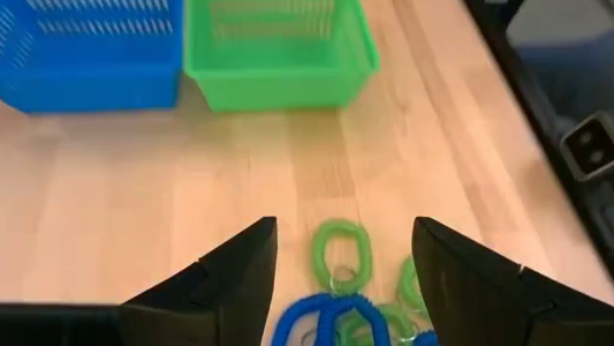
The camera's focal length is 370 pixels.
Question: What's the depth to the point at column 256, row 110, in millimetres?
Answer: 330 mm.

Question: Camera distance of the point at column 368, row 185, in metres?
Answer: 0.311 m.

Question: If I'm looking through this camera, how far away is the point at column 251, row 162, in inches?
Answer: 12.1 in.

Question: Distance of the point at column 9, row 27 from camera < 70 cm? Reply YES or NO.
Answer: YES.

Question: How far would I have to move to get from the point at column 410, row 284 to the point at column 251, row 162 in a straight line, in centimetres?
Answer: 15.4 cm.

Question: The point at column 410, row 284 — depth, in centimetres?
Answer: 26.8 cm.

